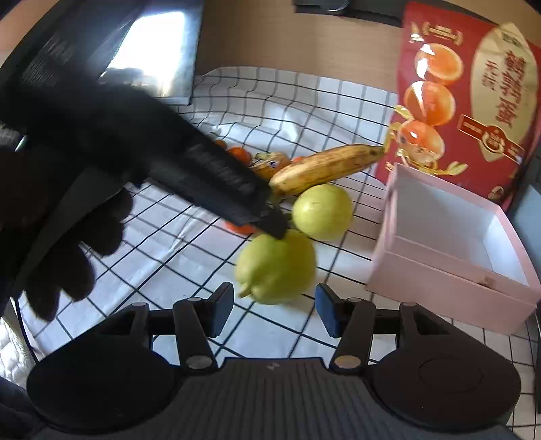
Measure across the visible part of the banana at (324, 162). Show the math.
Physical size: about 3.1 cm
Edges: (320, 152), (331, 180)
Apparent size = sqrt((331 - 320)^2 + (180 - 152)^2) = 30 px
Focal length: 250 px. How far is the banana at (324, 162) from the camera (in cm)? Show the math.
Depth = focal length * physical size / apparent size = 250 * 3.1 / 30 = 25.8 cm
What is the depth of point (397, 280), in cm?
20.4
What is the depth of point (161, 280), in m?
0.21
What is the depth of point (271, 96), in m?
0.48
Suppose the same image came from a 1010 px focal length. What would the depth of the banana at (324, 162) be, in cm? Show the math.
Depth = focal length * physical size / apparent size = 1010 * 3.1 / 30 = 104.4 cm
